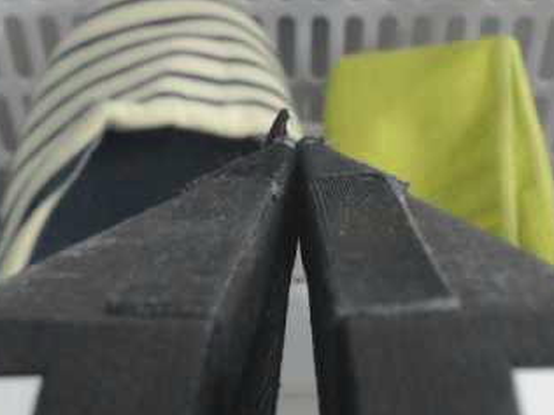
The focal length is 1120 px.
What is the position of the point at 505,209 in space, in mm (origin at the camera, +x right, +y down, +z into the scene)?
(80, 1, 388)

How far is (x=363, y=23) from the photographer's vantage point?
49.2cm

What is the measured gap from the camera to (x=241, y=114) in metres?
0.389

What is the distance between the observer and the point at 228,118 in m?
0.387

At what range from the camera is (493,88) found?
0.422 m

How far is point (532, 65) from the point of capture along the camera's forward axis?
1.676 ft

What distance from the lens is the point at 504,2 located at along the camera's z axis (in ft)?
1.599

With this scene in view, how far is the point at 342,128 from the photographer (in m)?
0.431

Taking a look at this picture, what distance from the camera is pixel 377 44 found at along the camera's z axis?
50.2cm

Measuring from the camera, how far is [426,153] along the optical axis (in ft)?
1.379
